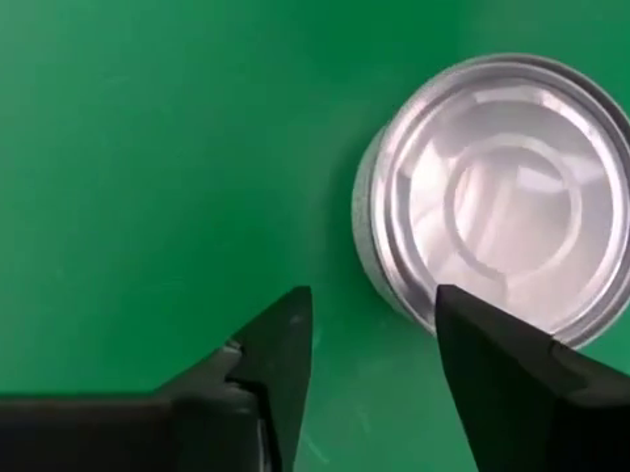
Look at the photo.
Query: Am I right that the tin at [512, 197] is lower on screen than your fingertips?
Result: no
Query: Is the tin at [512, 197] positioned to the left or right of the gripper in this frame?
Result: right
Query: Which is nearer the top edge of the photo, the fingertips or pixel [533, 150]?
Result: pixel [533, 150]
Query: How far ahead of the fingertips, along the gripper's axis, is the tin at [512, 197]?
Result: approximately 0.025 m
